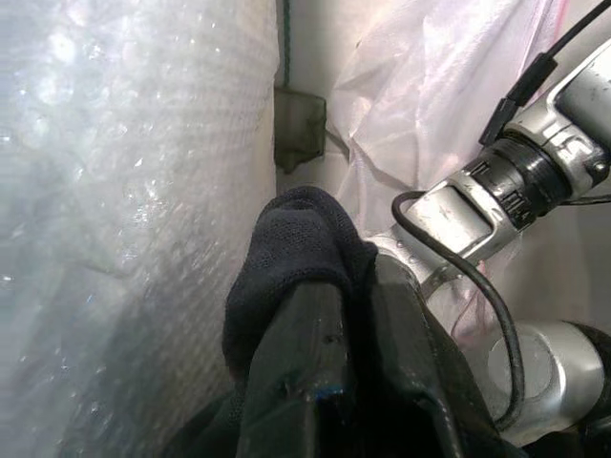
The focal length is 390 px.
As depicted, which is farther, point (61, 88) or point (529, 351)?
point (529, 351)

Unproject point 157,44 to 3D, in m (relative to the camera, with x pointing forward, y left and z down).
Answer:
(0.120, 0.047, -0.057)

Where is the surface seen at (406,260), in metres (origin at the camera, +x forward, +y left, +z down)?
(0.223, -0.056, 0.019)

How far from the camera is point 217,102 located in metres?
0.165

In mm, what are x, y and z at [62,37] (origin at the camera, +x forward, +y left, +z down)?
(94, 59, -46)

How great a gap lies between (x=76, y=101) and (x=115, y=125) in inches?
0.48

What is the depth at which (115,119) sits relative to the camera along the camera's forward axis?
11.0 centimetres

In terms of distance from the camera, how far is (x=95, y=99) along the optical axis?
103 mm

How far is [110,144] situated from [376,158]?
11.71 inches

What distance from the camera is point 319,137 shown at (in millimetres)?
489

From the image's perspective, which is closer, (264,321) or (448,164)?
(264,321)

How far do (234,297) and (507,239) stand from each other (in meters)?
0.176

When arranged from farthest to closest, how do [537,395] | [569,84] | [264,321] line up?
[537,395]
[569,84]
[264,321]

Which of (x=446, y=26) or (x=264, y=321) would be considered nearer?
(x=264, y=321)

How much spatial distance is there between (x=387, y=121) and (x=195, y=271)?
0.846 ft

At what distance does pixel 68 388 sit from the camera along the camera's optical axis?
110mm

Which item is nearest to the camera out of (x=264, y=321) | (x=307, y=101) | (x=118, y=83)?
(x=264, y=321)

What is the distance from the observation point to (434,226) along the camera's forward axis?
0.217 metres

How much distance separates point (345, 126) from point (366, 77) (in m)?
0.064

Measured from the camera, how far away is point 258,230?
9.4cm

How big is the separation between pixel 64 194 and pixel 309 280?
0.068 m

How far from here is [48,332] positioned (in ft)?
0.331

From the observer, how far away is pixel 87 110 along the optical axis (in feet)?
0.332
